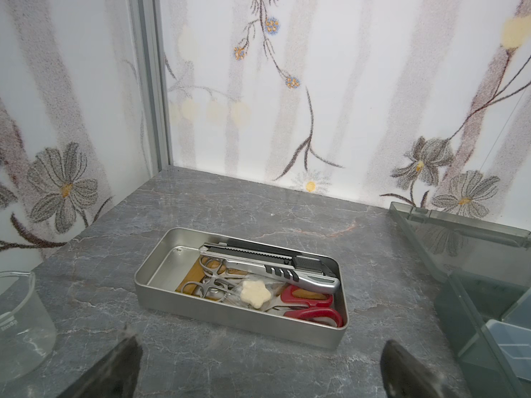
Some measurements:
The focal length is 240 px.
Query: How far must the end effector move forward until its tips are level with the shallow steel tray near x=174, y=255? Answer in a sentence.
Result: To be level with the shallow steel tray near x=174, y=255, the gripper must still advance 16 cm.
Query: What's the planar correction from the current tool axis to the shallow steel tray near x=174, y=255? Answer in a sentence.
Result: To line the gripper up with the shallow steel tray near x=174, y=255 in its own frame, it should move 9 cm to the left and 8 cm down.
